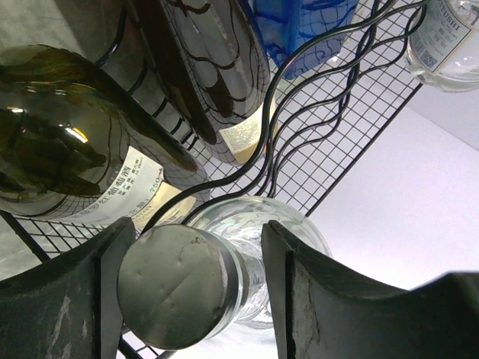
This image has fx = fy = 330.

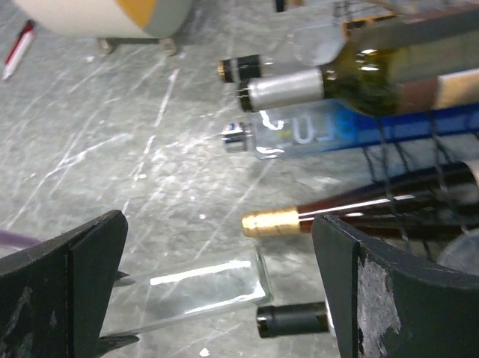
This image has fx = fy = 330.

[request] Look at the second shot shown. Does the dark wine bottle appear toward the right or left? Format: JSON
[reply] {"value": "right"}
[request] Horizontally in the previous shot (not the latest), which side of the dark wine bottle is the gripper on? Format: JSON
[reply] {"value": "right"}
